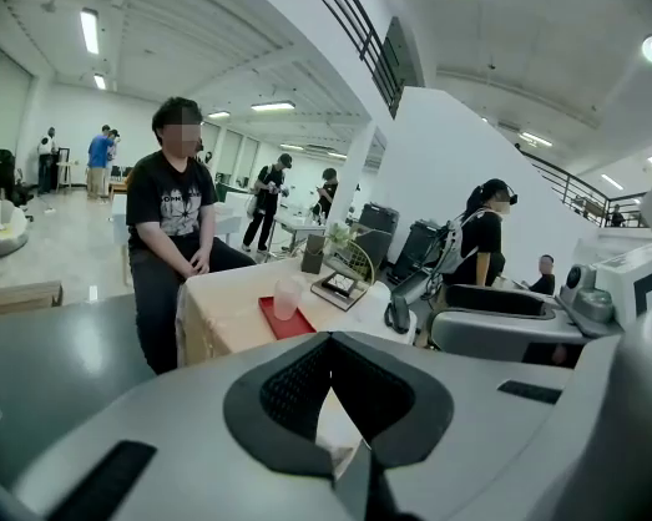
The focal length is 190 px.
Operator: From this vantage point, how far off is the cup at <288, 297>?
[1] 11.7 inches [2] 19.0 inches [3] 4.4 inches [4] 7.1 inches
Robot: [2]
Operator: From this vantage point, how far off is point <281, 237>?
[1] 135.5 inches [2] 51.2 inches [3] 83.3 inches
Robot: [1]
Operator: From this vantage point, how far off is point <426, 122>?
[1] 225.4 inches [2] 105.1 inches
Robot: [2]
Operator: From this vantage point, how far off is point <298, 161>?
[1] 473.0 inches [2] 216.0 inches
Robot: [2]
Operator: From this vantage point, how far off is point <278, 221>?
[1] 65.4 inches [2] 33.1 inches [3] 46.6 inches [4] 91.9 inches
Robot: [4]
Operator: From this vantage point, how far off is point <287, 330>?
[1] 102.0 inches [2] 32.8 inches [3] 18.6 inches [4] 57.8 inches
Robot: [3]
